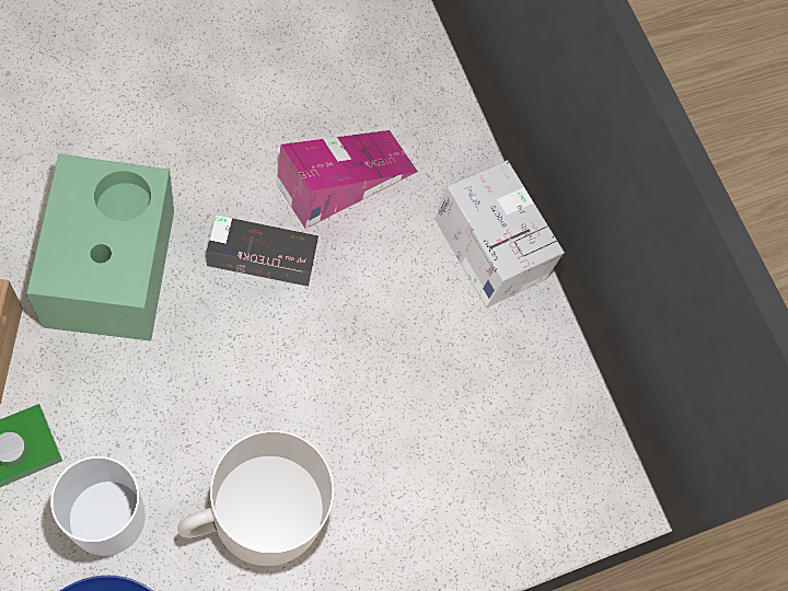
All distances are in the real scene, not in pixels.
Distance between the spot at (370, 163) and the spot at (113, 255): 9.6 inches
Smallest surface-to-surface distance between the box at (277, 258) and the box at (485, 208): 4.4 inches
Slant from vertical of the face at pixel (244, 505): 90 deg
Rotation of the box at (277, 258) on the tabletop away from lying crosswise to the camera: 9 deg
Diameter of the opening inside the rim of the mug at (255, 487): 3.4 inches
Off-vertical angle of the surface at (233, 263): 1 deg
